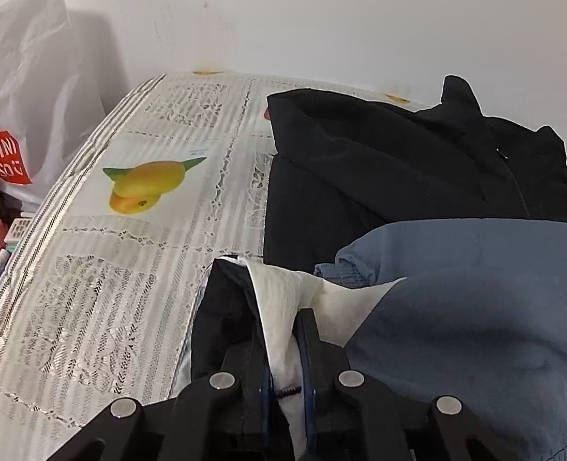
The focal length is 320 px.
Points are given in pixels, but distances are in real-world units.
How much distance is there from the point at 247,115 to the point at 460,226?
21.9 cm

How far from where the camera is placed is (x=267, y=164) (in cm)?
25.2

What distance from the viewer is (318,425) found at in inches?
2.48

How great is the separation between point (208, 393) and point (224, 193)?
17.0 centimetres

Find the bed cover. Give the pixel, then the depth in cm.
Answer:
(121, 292), 16.4 cm

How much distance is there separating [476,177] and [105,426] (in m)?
0.337

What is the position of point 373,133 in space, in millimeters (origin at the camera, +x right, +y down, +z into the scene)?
(77, -82, 254)

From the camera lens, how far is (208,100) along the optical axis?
30.9 centimetres

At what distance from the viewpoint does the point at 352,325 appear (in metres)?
0.132

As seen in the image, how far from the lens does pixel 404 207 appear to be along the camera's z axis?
0.209 meters

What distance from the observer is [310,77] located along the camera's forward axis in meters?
0.371

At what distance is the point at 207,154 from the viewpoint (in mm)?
248

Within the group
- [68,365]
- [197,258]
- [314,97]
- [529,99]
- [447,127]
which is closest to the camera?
[68,365]

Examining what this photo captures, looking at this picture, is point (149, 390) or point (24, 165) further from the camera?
point (24, 165)

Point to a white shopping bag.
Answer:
[23,85]

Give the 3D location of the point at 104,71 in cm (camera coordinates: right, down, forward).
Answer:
(-25.2, -22.7, 35.7)

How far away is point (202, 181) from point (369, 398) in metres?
0.195

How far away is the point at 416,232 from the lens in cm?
17.3

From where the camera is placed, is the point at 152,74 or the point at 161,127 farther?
the point at 152,74
